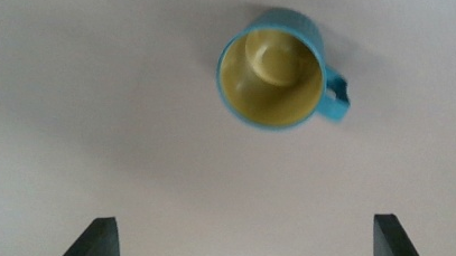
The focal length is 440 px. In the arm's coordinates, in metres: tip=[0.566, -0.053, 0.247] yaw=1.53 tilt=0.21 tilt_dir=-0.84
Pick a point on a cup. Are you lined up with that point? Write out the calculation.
Cup: pixel (276, 81)
Spot straight below the gripper: (300, 62)
Offset right in the image: about -0.022 m
Offset up in the image: about -0.018 m
Image right, in the arm's axes = (cos(yaw), sin(yaw)) = (cos(1.53), sin(1.53)) = (0.041, 0.999)
Image up, in the arm's axes = (-sin(yaw), cos(yaw)) = (-0.999, 0.041)
Move = offset right * image right + offset up * image up = -0.022 * (0.041, 0.999) + (-0.018) * (-0.999, 0.041) = (0.017, -0.023) m
Target = tip + move = (0.566, -0.053) + (0.017, -0.023) = (0.583, -0.076) m
Distance to move = sqrt(0.017^2 + (-0.023)^2) = 0.029 m
Lined up (within 0.02 m)? 0.029 >= 0.02, so no
